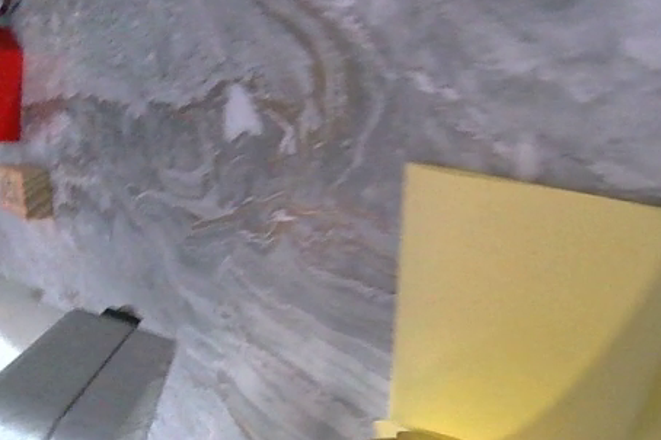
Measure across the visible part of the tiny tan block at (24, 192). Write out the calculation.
Physical span ≈ 3.1 cm
Edges: (24, 165), (24, 217)
Span in the image = 217 - 165 = 52 px
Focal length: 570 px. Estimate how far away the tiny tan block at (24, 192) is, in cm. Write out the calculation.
Depth = focal length · physical span / span in the image = 570 · 3.1 / 52 = 34.0 cm
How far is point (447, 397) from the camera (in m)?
0.13
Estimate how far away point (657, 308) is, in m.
0.10
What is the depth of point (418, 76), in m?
0.13
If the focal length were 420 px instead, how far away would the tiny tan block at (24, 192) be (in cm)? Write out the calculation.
Depth = focal length · physical span / span in the image = 420 · 3.1 / 52 = 25.0 cm
